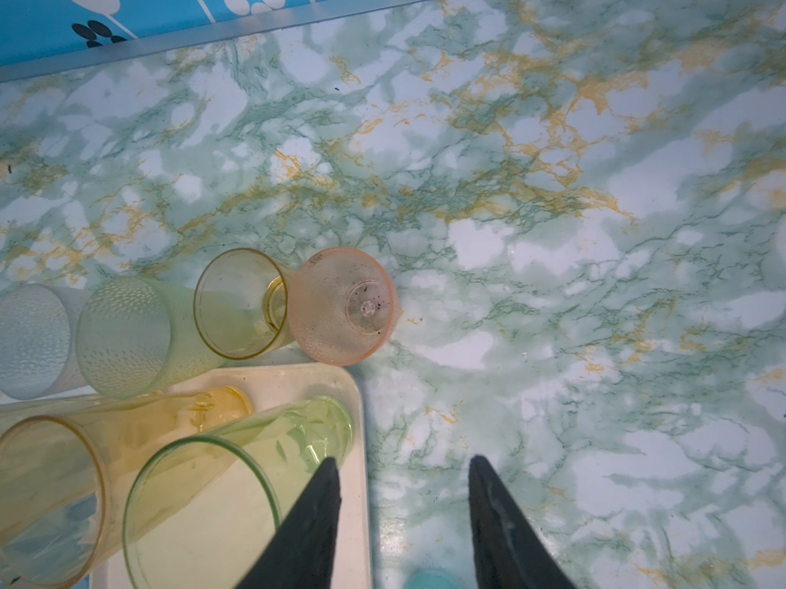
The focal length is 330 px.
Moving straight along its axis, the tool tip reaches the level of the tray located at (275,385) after 17 centimeters.
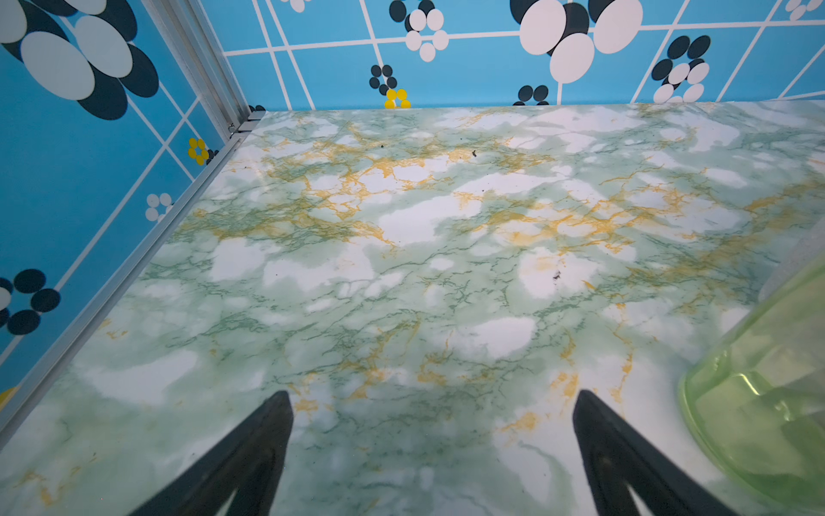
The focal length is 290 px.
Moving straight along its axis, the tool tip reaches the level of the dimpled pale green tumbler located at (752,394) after 2 centimeters.
